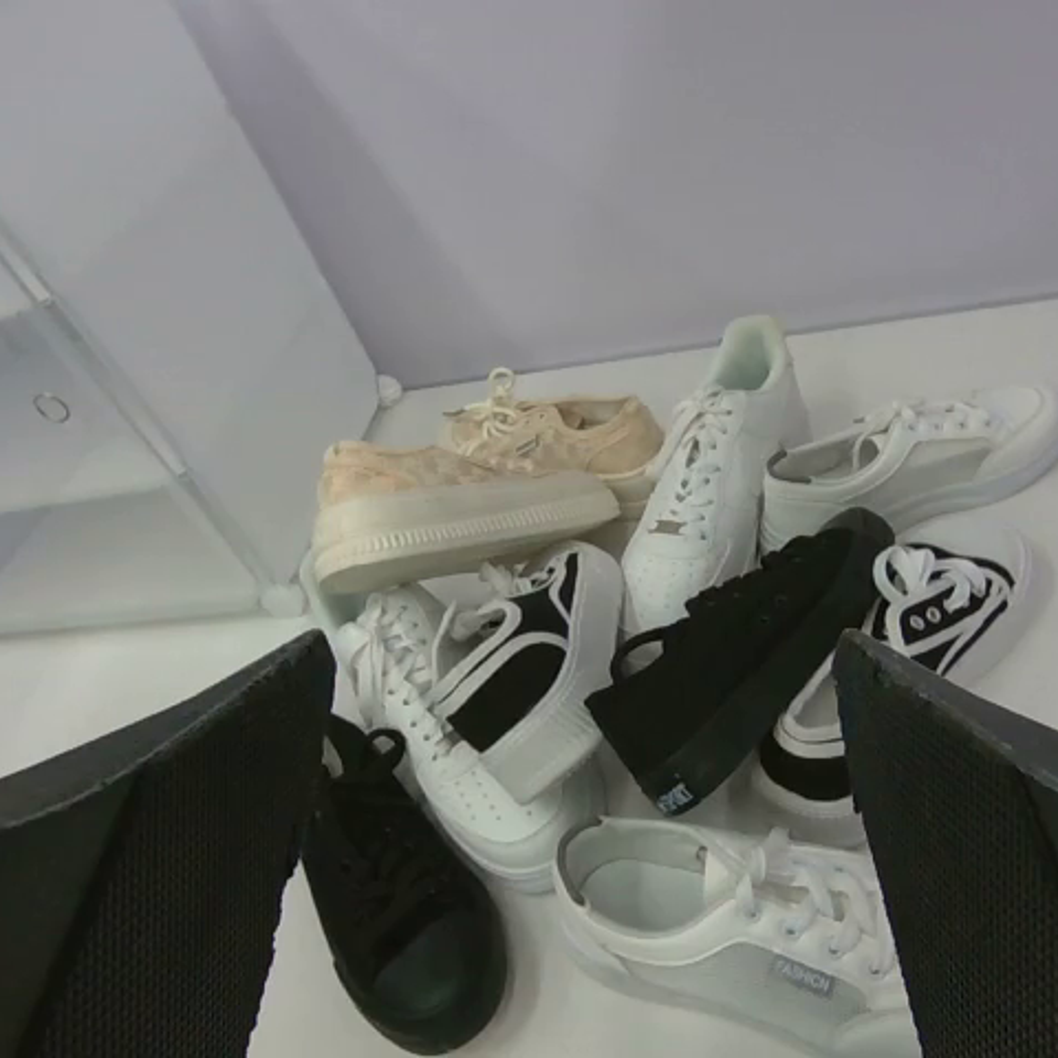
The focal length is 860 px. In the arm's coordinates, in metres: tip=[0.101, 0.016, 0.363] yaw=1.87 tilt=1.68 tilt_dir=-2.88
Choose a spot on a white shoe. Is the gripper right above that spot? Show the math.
White shoe: at (765, 935)
Where the gripper would land: below the image
Error right in the image ≈ -0.003 m
Error up in the image ≈ 0.062 m
Image right, in the arm's axes = (cos(yaw), sin(yaw)) = (cos(1.87), sin(1.87)) = (-0.295, 0.956)
Image up, in the arm's axes = (-sin(yaw), cos(yaw)) = (-0.956, -0.295)
Move = error right × image right + error up × image up = -0.003 × (-0.295, 0.956) + 0.062 × (-0.956, -0.295) = (-0.058, -0.021) m
Target = tip + move = (0.101, 0.016) + (-0.058, -0.021) = (0.043, -0.005) m
Distance to move = √((-0.058)² + (-0.021)²) = 0.062 m
Lined up (within 0.02 m)? 0.062 ≥ 0.02, so no
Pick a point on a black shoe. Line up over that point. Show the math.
Black shoe: at (408, 920)
Where the gripper would land: below the image
Error right in the image ≈ -0.192 m
Error up in the image ≈ 0.100 m
Image right, in the arm's axes = (cos(yaw), sin(yaw)) = (cos(1.87), sin(1.87)) = (-0.295, 0.956)
Image up, in the arm's axes = (-sin(yaw), cos(yaw)) = (-0.956, -0.295)
Move = error right × image right + error up × image up = -0.192 × (-0.295, 0.956) + 0.100 × (-0.956, -0.295) = (-0.039, -0.213) m
Target = tip + move = (0.101, 0.016) + (-0.039, -0.213) = (0.062, -0.197) m
Distance to move = √((-0.039)² + (-0.213)²) = 0.217 m
Lined up before the move (within 0.02 m)? 0.217 ≥ 0.02, so no
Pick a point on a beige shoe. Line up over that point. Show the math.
Beige shoe: at (404, 512)
Where the gripper would land: below the image
Error right in the image ≈ -0.171 m
Error up in the image ≈ 0.295 m
Image right, in the arm's axes = (cos(yaw), sin(yaw)) = (cos(1.87), sin(1.87)) = (-0.295, 0.956)
Image up, in the arm's axes = (-sin(yaw), cos(yaw)) = (-0.956, -0.295)
Move = error right × image right + error up × image up = -0.171 × (-0.295, 0.956) + 0.295 × (-0.956, -0.295) = (-0.232, -0.251) m
Target = tip + move = (0.101, 0.016) + (-0.232, -0.251) = (-0.131, -0.235) m
Distance to move = √((-0.232)² + (-0.251)²) = 0.342 m
Lined up before the move (within 0.02 m)? 0.342 ≥ 0.02, so no
